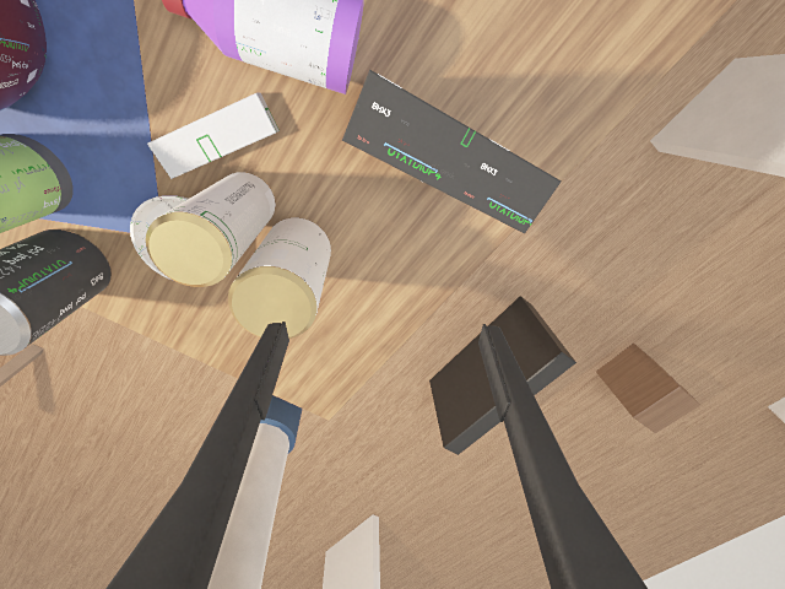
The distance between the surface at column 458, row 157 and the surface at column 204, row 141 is 23.7 cm.
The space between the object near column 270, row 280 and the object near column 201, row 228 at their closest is 0.7 cm.
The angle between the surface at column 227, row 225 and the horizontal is 90 degrees.
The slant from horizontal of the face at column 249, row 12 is 4 degrees.
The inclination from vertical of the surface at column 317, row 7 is 64 degrees.
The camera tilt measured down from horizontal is 60 degrees.
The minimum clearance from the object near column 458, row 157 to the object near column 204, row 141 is 6.7 cm.
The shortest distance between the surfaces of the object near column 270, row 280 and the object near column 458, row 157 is 10.3 cm.
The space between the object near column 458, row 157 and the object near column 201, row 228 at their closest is 10.0 cm.
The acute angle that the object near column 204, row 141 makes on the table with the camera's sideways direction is 21 degrees.
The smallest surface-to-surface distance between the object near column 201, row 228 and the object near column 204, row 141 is 1.6 cm.
